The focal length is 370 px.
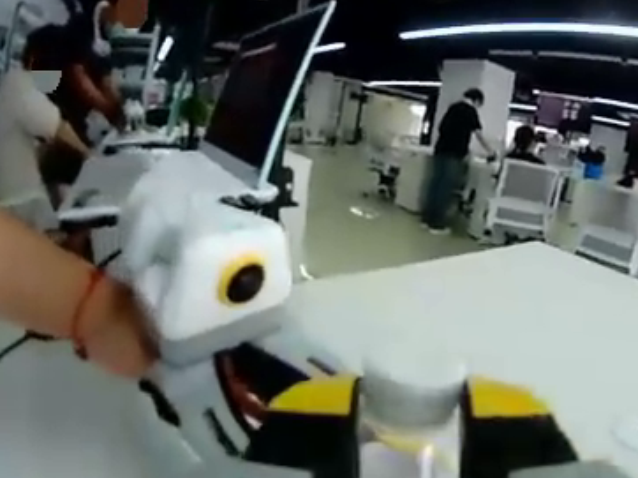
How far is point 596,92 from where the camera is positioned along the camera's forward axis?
415.8 centimetres

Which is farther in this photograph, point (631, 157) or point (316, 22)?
point (631, 157)

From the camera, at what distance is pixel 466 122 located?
3.187 metres

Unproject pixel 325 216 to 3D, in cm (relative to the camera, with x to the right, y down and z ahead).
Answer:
(6.1, -22.9, 371.9)

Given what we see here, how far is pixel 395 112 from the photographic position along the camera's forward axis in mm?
5293

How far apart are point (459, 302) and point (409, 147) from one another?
13.289 ft

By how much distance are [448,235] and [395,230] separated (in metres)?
0.539

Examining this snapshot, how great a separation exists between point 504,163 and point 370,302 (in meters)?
2.378

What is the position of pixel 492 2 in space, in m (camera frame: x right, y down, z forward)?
(1.853, -2.746, 3.267)

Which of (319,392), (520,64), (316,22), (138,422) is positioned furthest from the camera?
(520,64)

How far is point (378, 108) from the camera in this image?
538.0cm

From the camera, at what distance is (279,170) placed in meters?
0.591

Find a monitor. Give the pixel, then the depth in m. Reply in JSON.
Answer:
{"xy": [259, 106], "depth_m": 0.472}

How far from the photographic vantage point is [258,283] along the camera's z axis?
0.556 feet

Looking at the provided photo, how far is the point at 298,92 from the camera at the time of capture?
40.4 cm

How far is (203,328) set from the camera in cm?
15.6

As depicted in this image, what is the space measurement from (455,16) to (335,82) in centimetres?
210.9
